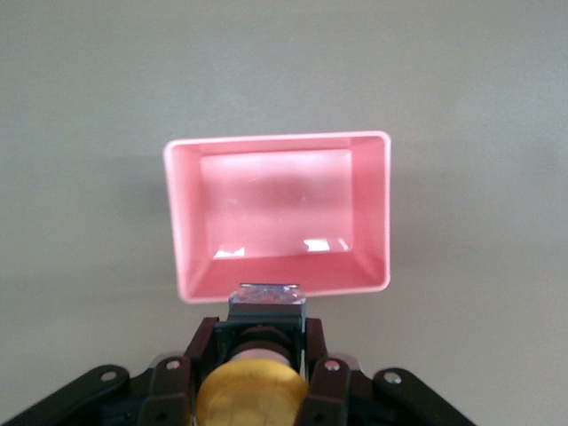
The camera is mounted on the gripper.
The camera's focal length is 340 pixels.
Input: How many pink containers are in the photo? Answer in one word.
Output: One
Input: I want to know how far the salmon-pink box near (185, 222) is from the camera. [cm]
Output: 23.9
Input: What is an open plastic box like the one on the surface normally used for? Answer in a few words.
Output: Holding or storing small items
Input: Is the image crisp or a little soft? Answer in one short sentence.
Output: The image is a little soft and hazy.
